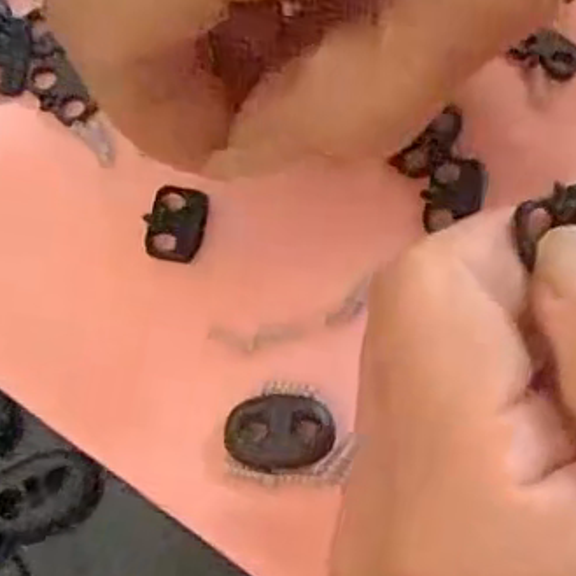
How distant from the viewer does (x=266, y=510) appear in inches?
7.63

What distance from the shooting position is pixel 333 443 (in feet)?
0.656

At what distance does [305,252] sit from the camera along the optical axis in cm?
21.3

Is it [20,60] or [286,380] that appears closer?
[286,380]

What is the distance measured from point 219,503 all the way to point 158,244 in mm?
56

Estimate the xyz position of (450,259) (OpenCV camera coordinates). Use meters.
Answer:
(0.024, -0.004, 0.141)

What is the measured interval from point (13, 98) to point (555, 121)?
0.401 feet

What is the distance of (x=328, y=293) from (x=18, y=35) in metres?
0.094

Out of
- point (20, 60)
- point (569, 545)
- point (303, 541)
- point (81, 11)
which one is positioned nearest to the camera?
point (569, 545)

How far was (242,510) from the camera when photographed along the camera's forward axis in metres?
0.193

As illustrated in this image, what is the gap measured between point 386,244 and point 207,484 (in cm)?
6.4

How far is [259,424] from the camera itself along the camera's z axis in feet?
0.650

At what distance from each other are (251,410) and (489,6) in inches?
3.61

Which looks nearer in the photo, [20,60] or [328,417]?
[328,417]

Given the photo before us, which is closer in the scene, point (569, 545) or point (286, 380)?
point (569, 545)

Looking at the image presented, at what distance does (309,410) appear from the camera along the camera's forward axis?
0.200m

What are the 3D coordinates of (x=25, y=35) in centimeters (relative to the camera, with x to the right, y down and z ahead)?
(-6.0, -5.8, 22.9)

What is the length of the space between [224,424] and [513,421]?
0.083 m

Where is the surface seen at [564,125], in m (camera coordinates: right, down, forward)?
(0.061, -0.036, 0.216)

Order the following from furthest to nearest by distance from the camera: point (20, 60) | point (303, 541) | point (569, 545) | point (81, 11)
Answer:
point (20, 60) > point (303, 541) > point (81, 11) > point (569, 545)

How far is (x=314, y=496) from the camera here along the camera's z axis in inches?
7.71

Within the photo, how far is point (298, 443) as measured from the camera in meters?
0.198

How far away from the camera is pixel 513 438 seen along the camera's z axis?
0.424 feet
